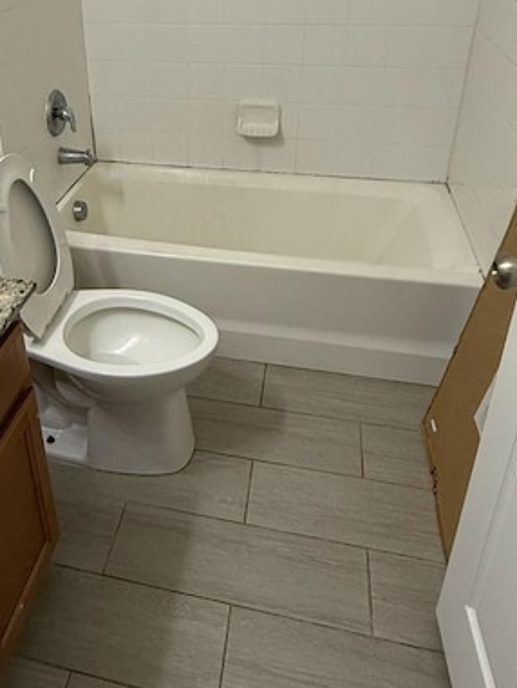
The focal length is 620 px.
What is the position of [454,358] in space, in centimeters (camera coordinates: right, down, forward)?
(51, 1, 183)

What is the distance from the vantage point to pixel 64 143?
6.91ft

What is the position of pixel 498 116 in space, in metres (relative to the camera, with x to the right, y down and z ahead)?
(0.68, -0.66, 1.81)

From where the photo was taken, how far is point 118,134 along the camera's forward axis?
238 cm

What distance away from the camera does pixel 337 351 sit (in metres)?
2.07

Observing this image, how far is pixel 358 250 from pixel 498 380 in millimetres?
1338

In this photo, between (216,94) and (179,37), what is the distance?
256 millimetres

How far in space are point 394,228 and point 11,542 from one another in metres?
1.68

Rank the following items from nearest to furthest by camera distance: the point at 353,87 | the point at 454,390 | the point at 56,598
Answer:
the point at 56,598 → the point at 454,390 → the point at 353,87

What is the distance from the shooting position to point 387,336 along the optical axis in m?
2.04

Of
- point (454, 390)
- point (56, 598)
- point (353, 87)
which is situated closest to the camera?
point (56, 598)

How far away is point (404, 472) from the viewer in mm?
1850

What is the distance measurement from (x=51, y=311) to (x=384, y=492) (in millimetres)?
972

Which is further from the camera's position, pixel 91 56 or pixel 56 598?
pixel 91 56

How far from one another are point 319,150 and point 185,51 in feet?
2.07

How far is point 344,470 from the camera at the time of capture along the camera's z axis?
6.02ft

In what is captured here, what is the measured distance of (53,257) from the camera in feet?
5.24

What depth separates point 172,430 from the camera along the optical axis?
1712mm

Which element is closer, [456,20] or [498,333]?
[498,333]

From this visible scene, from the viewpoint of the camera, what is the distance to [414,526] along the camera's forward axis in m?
1.73

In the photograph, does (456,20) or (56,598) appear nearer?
(56,598)

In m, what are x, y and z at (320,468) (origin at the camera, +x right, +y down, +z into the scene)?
(0.15, 0.31, 1.83)

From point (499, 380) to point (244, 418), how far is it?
0.95 m
